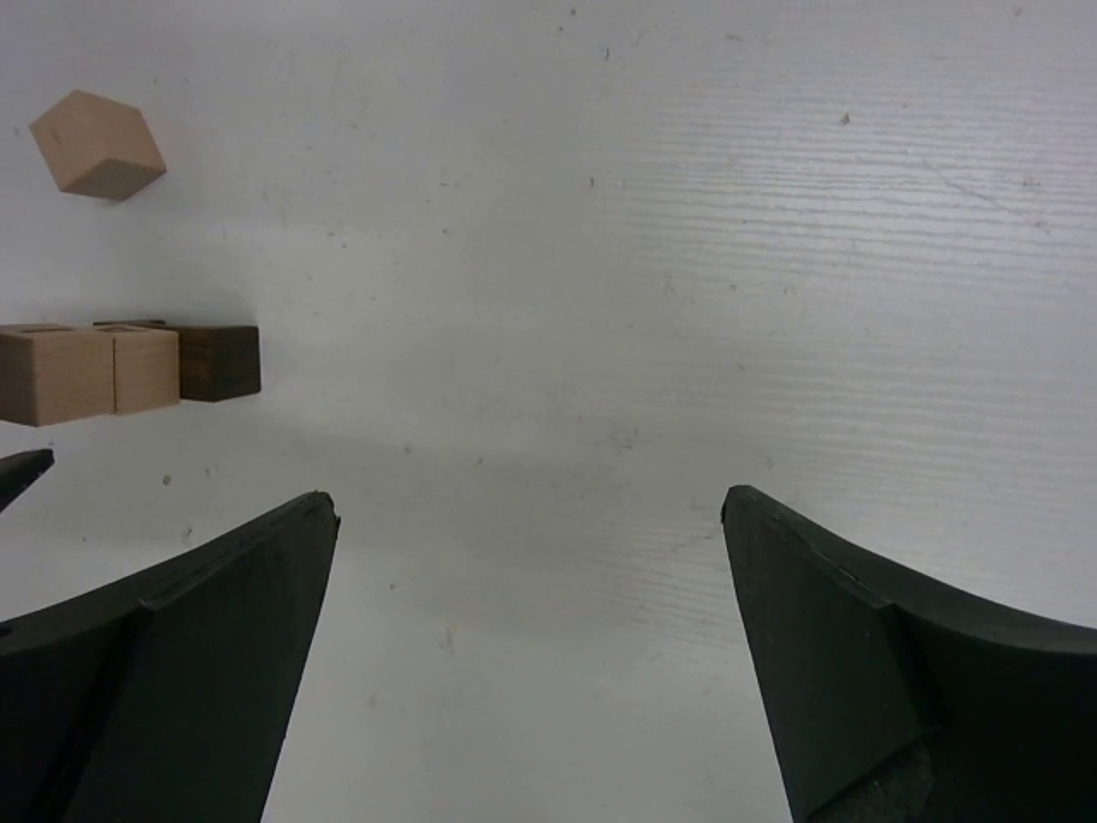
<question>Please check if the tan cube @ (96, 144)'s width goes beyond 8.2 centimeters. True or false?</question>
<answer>false</answer>
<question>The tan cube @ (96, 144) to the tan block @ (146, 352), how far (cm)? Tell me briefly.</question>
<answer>It comes to 8.7 centimeters.</answer>
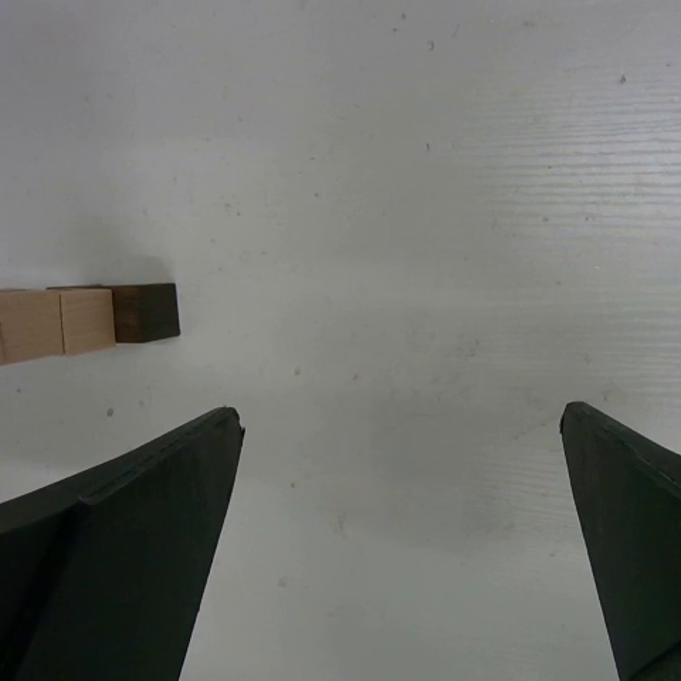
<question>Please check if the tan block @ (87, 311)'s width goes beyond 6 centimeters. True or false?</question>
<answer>false</answer>
